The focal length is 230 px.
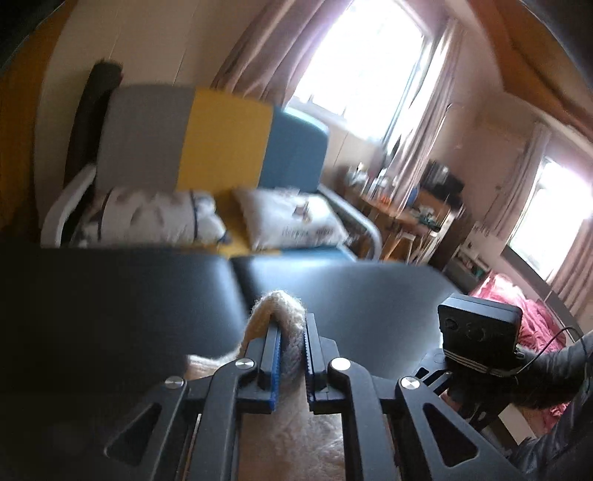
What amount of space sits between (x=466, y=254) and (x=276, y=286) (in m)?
2.916

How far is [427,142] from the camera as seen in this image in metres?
1.520

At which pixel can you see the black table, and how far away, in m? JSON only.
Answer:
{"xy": [352, 292], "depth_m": 0.516}

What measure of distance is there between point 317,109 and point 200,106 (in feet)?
2.748

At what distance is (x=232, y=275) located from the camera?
0.426m

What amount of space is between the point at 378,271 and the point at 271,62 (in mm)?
1082

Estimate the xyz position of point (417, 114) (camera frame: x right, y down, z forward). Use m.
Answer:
(1.077, -1.222, 1.434)

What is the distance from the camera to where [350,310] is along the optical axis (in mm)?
458

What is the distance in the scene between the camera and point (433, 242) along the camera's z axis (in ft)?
7.117

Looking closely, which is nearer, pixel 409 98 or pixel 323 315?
pixel 323 315

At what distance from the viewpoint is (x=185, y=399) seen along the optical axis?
0.060 m

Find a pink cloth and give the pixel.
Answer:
(526,315)

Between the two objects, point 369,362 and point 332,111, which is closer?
point 369,362

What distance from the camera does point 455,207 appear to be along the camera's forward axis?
7.214 ft

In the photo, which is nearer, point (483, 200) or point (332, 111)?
point (332, 111)

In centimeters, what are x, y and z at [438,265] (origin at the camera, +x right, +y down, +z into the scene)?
(197.1, 10.9, 259.6)

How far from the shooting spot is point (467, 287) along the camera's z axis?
86.67 inches

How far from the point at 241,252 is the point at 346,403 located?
77.9 cm

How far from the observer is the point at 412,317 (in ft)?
1.672

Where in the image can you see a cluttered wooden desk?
[407,207]

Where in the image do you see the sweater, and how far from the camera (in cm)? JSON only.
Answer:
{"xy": [285, 307], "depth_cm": 10.8}
